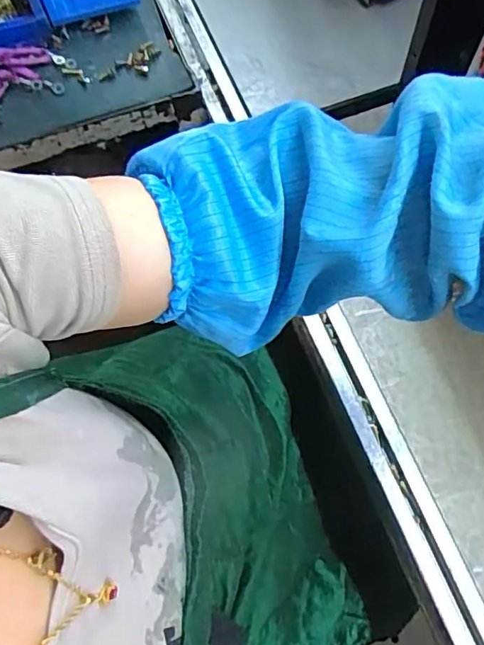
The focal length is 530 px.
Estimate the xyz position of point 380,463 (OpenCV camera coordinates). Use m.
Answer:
(0.133, 0.134, 0.500)

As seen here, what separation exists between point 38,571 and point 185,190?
17.5 centimetres

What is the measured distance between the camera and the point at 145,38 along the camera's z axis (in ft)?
2.089

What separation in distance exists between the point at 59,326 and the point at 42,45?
1.714ft

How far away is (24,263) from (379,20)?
67.3 cm

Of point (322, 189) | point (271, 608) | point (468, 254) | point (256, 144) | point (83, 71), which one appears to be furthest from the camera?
point (83, 71)

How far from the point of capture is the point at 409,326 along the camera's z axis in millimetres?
535

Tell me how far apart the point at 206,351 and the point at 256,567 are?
0.242 meters

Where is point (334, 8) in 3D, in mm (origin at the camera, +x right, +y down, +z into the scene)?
(129, -435, 729)

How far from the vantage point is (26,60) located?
2.054ft

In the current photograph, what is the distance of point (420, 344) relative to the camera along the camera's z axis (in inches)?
20.95

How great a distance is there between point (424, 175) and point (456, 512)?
0.368 metres

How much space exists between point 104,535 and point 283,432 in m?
0.400

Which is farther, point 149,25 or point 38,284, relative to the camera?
point 149,25

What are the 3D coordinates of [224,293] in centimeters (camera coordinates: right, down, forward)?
(-0.8, -1.4, 25.8)

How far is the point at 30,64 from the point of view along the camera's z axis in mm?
628

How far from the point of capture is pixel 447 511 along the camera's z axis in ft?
1.577

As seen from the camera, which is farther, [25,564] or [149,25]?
[149,25]

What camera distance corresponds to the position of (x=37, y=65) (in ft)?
2.072

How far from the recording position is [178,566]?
0.961 feet

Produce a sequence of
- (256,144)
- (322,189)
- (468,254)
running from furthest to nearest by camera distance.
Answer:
(256,144), (322,189), (468,254)

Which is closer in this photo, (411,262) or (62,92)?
(411,262)

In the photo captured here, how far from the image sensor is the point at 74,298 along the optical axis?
0.233m
